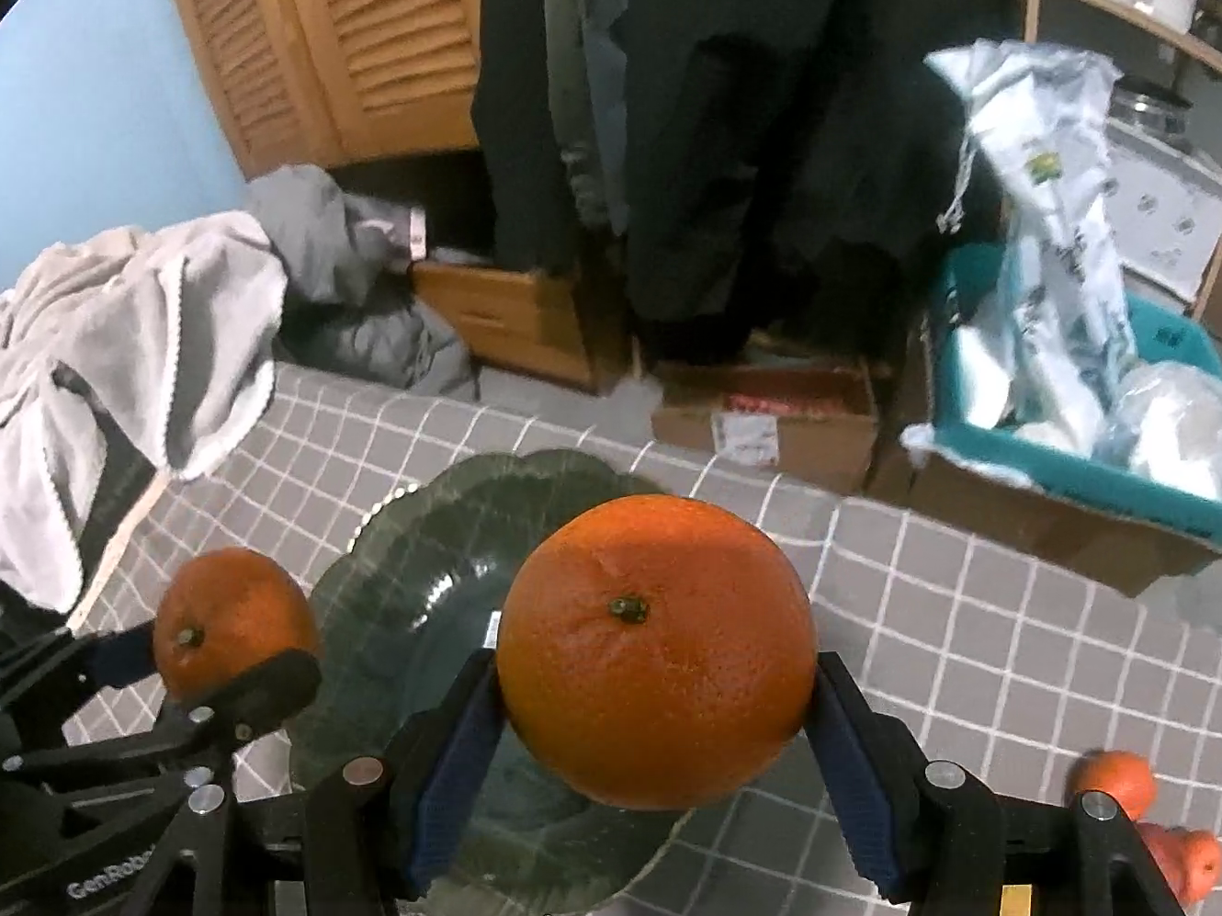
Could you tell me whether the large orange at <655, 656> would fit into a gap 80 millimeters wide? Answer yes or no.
Yes.
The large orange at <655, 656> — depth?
89 millimeters.
